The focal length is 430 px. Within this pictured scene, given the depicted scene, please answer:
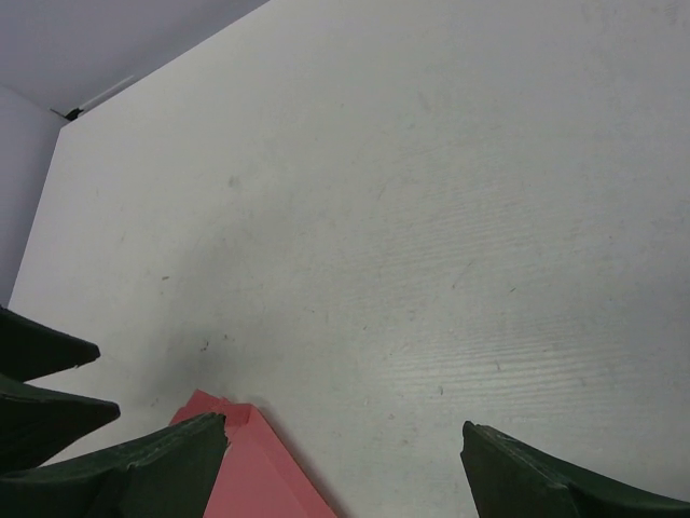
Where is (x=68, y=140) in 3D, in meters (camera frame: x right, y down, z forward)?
(-0.419, -0.178, 0.642)

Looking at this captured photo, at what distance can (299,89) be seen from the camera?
390 mm

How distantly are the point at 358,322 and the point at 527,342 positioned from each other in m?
0.111

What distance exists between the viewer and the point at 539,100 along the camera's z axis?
26.8 centimetres

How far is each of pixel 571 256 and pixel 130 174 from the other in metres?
0.488

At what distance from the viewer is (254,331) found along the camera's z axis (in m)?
0.347

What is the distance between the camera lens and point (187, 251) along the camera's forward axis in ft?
1.377

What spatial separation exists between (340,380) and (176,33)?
0.558 metres

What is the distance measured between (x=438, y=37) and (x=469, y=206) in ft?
0.468

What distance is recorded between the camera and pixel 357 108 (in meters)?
0.347

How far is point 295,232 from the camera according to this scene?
0.350m

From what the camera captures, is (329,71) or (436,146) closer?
(436,146)

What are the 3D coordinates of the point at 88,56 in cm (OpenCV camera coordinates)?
(-40.6, -32.1, 67.0)

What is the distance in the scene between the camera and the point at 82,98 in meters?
0.732

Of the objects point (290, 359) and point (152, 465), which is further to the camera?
point (290, 359)

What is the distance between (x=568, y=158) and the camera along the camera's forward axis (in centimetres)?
25.0

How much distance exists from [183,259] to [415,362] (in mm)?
261

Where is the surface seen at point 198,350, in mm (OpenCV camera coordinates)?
(-128, 82, 377)

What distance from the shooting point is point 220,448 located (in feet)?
0.434

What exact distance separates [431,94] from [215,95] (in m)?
0.259

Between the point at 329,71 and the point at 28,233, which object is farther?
the point at 28,233

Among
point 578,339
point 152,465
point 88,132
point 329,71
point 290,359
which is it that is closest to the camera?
point 152,465

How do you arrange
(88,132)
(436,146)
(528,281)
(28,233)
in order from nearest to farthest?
(528,281)
(436,146)
(88,132)
(28,233)
